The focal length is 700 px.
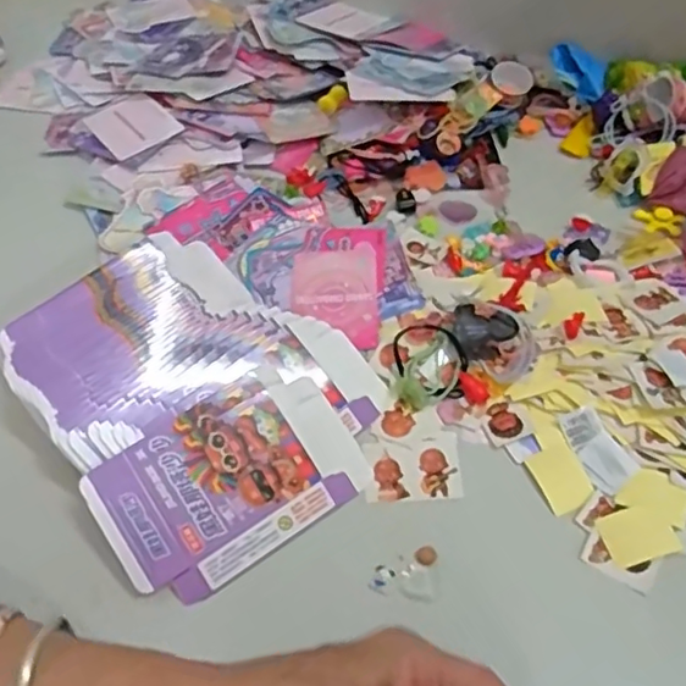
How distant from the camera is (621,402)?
0.44m

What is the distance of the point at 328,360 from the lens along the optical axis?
1.486ft

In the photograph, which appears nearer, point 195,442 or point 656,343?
point 195,442

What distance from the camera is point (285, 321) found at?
456 mm

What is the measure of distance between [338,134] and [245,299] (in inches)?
8.99

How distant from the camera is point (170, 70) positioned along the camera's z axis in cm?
65.8

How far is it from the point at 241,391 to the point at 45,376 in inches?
4.53

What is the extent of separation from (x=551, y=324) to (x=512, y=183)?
6.60 inches

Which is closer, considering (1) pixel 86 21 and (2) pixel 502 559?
(2) pixel 502 559

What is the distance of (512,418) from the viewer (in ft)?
1.48

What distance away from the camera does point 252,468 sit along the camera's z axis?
411 mm

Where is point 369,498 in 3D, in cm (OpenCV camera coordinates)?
(1.6, 9.5, 42.4)

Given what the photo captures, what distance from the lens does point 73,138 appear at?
0.63 metres

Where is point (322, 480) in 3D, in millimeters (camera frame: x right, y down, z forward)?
(-12, 83, 420)

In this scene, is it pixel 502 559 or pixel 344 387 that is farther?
pixel 344 387

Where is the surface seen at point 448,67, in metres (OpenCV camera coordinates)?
(0.095, -0.248, 0.626)

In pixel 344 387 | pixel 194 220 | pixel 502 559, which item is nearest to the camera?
pixel 502 559

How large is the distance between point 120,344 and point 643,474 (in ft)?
1.08

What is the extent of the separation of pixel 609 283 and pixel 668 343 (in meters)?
0.06

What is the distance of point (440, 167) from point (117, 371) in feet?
1.08

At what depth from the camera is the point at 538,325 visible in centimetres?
47.7

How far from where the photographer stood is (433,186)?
590 mm

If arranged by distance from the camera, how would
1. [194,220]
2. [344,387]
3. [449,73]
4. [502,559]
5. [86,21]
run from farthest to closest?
[86,21] > [449,73] > [194,220] > [344,387] > [502,559]
